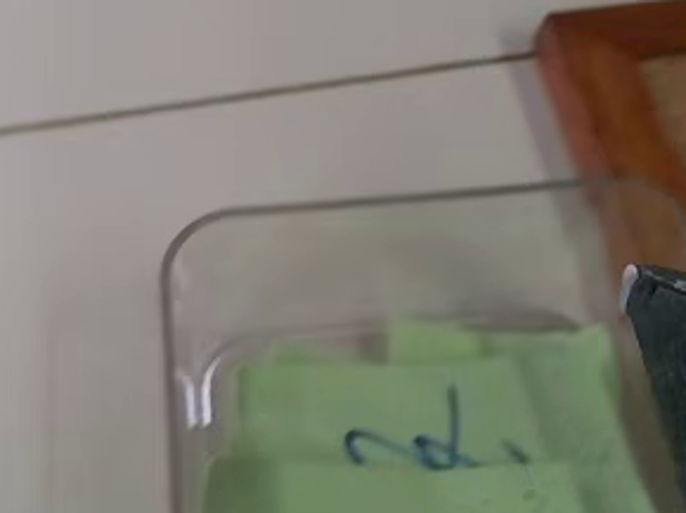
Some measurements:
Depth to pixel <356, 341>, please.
Approximately 22.1 centimetres.

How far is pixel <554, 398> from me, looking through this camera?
Approximately 20.7 centimetres.

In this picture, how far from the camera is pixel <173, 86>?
Approximately 26.7 centimetres.

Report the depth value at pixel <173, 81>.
Approximately 26.8 centimetres.

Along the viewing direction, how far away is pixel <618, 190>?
Approximately 24.6 centimetres.

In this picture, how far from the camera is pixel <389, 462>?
Approximately 19.4 centimetres.

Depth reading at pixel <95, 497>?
Approximately 20.2 centimetres.

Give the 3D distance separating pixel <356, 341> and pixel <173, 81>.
Approximately 10.0 centimetres.

